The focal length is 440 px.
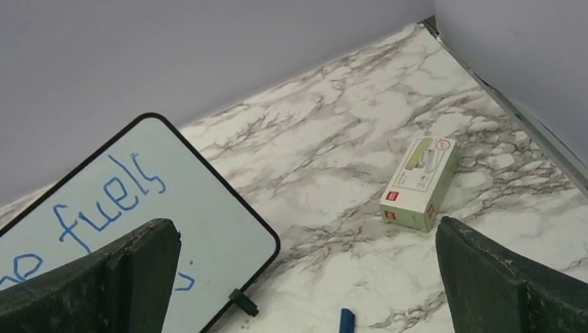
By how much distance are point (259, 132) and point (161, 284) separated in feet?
2.003

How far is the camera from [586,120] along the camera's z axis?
1.467 ft

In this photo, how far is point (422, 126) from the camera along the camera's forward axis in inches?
23.34

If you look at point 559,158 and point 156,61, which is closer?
point 559,158

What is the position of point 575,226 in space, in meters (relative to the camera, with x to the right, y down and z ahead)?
(0.275, 0.059, 0.415)

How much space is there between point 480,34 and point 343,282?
1.357 feet

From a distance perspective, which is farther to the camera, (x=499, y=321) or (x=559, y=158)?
(x=559, y=158)

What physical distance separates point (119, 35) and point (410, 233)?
21.84 inches

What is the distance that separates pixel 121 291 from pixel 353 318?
372 millimetres

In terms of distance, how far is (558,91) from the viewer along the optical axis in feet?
1.576

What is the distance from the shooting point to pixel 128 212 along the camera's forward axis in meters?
0.459

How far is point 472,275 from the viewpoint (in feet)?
0.347

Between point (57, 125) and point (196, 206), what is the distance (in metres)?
0.478

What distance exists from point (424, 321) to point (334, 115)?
36.0cm

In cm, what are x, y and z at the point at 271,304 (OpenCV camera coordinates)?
(-2.4, 15.3, 49.1)

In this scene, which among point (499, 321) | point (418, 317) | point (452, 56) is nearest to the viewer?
point (499, 321)

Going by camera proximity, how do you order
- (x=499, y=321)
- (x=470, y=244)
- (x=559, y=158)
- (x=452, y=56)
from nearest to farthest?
(x=499, y=321) < (x=470, y=244) < (x=559, y=158) < (x=452, y=56)

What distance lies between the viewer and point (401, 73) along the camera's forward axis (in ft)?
2.273

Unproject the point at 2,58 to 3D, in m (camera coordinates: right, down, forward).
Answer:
(-0.459, -0.169, 0.726)

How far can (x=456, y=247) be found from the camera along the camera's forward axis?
121 millimetres

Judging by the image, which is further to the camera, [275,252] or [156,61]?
[156,61]

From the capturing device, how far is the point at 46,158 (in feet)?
2.793

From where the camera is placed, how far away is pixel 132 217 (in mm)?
459
